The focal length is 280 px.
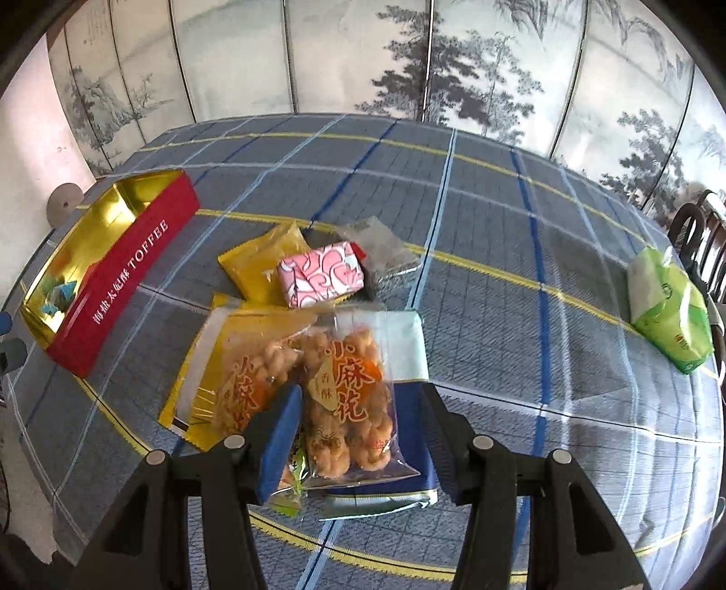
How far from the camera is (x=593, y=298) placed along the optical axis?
0.631 ft

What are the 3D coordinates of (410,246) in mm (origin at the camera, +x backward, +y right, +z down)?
(-220, 43, -55)

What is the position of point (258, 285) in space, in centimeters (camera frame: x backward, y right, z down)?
(-17.6, -6.5, -1.9)

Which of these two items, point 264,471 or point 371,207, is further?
point 371,207

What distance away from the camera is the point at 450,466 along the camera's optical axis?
68 mm

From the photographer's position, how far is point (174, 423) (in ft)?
0.432

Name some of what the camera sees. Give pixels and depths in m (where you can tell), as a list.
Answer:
- green tissue pack (669,313)
- pink patterned packet (322,275): 0.160 m
- blue plaid cloth (499,254): 0.217 m
- yellow packet (268,263): 0.185 m
- painted folding screen (363,55)

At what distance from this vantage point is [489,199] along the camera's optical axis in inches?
10.47

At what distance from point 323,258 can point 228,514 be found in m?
0.141

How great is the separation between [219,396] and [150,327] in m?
0.118

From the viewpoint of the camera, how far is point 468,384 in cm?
15.6

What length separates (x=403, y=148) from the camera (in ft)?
1.082

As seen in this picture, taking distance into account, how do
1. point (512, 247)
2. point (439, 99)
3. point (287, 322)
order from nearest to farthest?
point (287, 322) → point (512, 247) → point (439, 99)

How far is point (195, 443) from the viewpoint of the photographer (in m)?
0.128

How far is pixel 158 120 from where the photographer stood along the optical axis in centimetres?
86.3

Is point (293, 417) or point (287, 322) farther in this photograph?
point (287, 322)

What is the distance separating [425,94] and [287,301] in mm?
888

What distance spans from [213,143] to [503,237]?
489 mm
